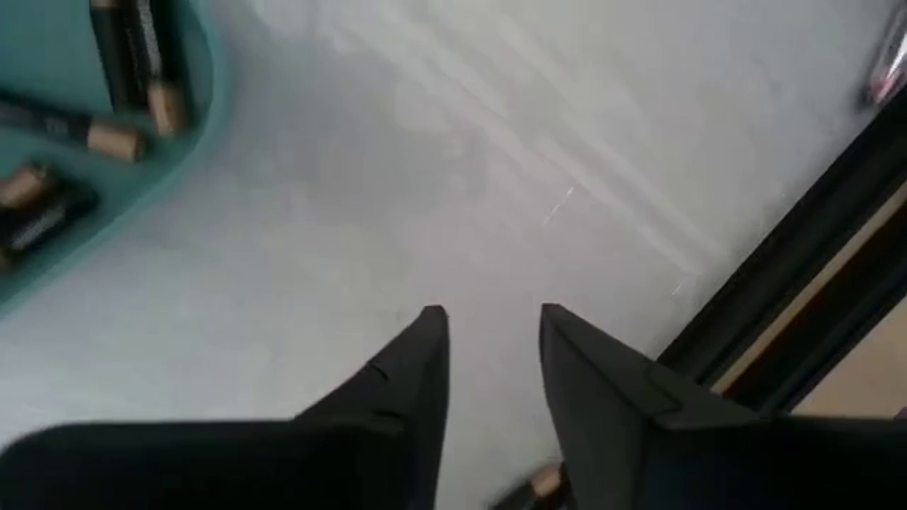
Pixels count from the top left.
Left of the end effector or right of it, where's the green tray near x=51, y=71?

Left

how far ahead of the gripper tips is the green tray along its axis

6.1 centimeters

